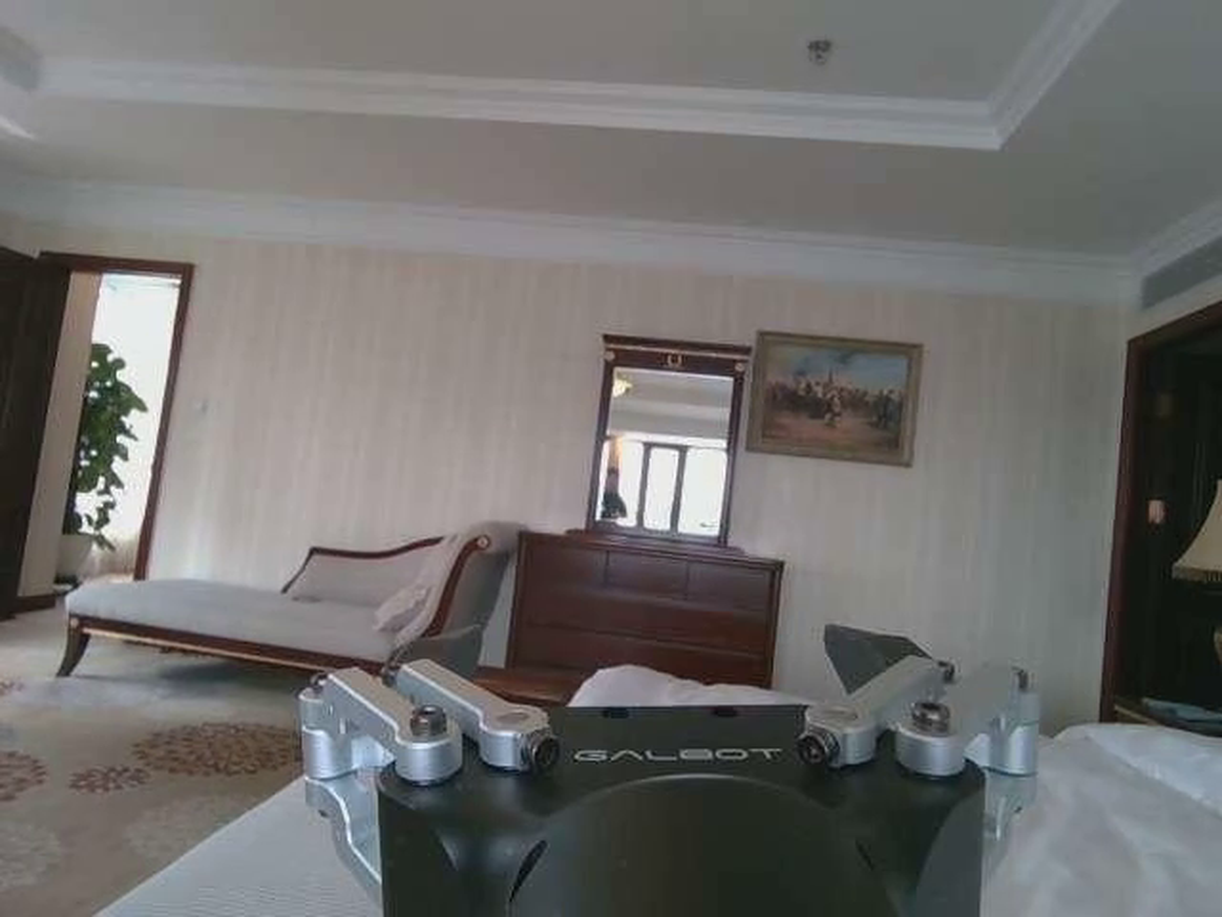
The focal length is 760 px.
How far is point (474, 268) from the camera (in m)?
3.852
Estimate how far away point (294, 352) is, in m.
3.900
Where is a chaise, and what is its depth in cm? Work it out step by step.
Location: (367, 610)
Endpoints: (67, 599), (495, 599)
Apparent size = 495 - 67 = 428 px
Real size: about 176.0 cm
Depth = focal length * real size / apparent size = 760 * 176.0 / 428 = 312.5 cm
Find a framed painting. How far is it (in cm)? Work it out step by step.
Location: (829, 396)
Endpoints: (753, 391), (914, 405)
Apparent size = sqrt((914 - 753)^2 + (405 - 391)^2) = 162 px
Real size: about 76.8 cm
Depth = focal length * real size / apparent size = 760 * 76.8 / 162 = 360.3 cm
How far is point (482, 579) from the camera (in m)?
3.229
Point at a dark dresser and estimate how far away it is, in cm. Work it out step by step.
Location: (600, 600)
Endpoints: (515, 597), (775, 620)
Apparent size = sqrt((775 - 515)^2 + (620 - 597)^2) = 261 px
Real size: about 111.0 cm
Depth = focal length * real size / apparent size = 760 * 111.0 / 261 = 323.2 cm
